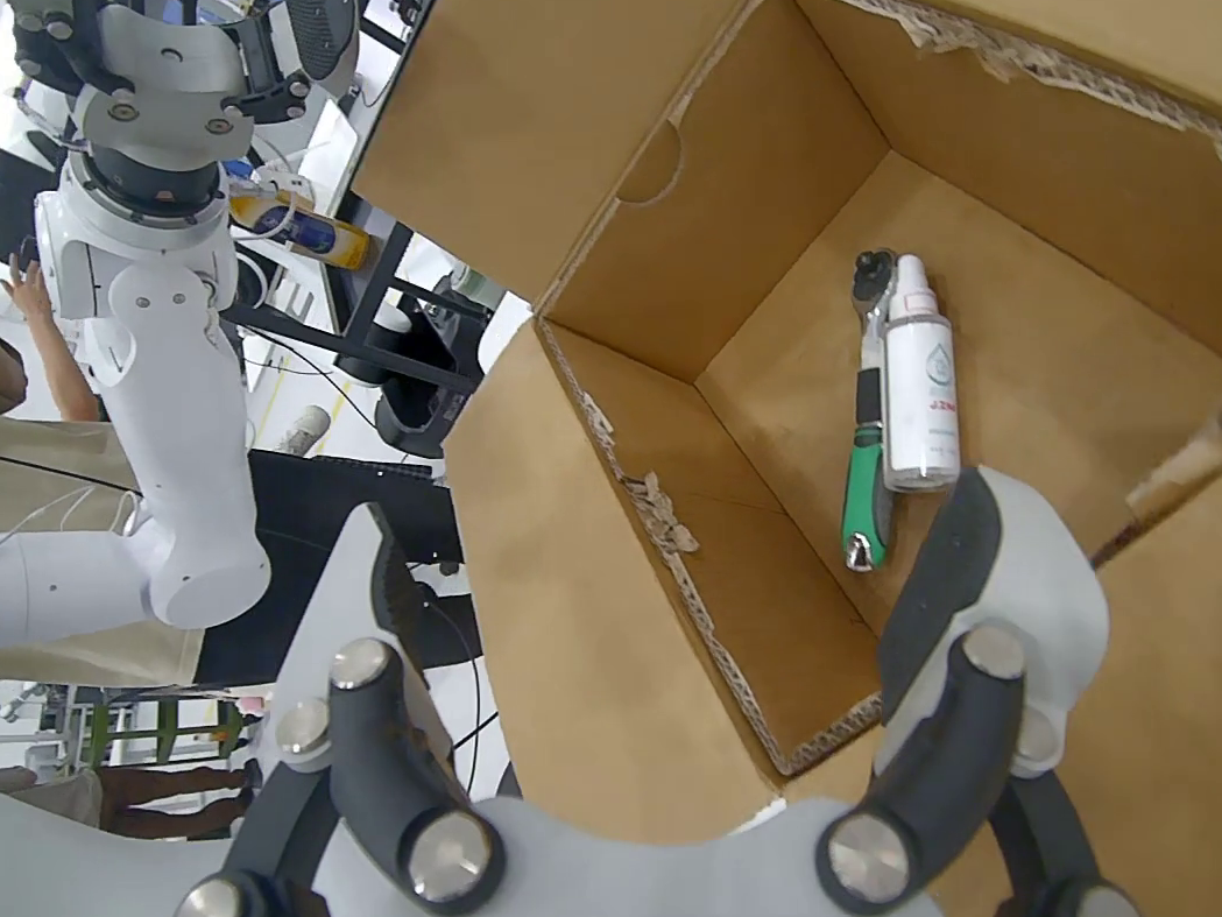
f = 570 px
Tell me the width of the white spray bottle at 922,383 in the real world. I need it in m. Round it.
Measured across, the white spray bottle at 922,383 comes to 0.04 m.
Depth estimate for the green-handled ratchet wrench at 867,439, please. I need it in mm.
The camera sees the green-handled ratchet wrench at 867,439 at a depth of 344 mm.
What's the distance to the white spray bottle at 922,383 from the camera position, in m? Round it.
The distance between the lens and the white spray bottle at 922,383 is 0.31 m.
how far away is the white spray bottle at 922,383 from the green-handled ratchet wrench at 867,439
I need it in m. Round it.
The distance from the green-handled ratchet wrench at 867,439 to the white spray bottle at 922,383 is 0.05 m.
